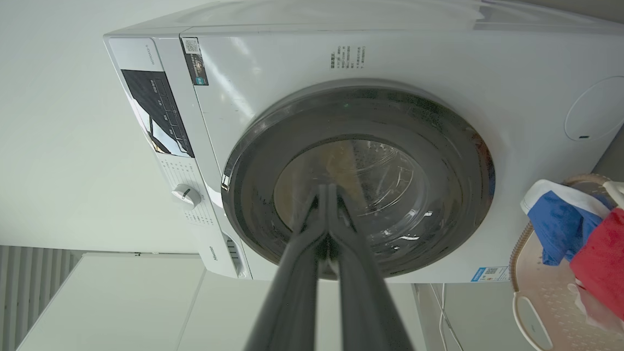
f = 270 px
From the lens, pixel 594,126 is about 16.2 in away.
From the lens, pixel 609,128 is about 16.2 in away.
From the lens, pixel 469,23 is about 14.9 in away.
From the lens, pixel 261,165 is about 17.8 in away.
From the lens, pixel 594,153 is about 17.4 in away.
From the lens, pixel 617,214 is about 12.8 in away.
